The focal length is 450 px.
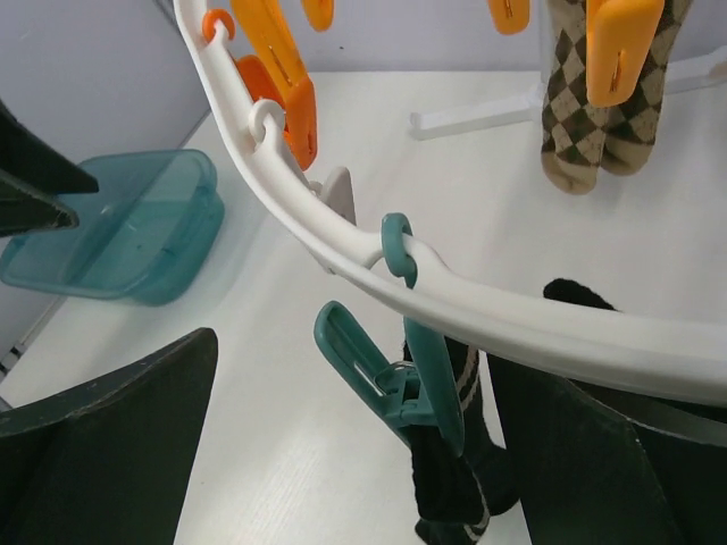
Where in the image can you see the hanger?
(500, 318)

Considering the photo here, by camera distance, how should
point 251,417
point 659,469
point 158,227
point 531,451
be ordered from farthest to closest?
1. point 158,227
2. point 251,417
3. point 531,451
4. point 659,469

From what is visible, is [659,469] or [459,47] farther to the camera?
[459,47]

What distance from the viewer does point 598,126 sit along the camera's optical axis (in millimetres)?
377

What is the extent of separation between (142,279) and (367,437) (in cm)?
33.0

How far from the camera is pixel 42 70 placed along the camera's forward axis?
70.1 cm

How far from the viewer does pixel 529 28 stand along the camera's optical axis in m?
0.563

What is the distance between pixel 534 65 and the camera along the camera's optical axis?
600 mm

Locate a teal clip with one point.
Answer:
(386, 386)

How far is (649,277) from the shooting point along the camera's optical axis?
40.9cm

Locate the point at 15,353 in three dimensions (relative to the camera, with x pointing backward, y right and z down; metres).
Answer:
(-0.716, -0.567, 0.126)

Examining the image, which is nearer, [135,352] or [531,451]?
[531,451]

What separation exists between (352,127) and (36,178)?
1.381 ft

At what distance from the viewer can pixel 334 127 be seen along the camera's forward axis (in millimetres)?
693

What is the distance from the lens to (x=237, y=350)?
1.750 ft

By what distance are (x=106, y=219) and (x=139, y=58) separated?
309 mm

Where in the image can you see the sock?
(437, 478)

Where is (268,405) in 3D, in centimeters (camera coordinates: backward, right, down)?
(-47.9, -10.2, 14.0)

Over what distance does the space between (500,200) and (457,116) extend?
150mm

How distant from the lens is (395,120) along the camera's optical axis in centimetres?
65.1
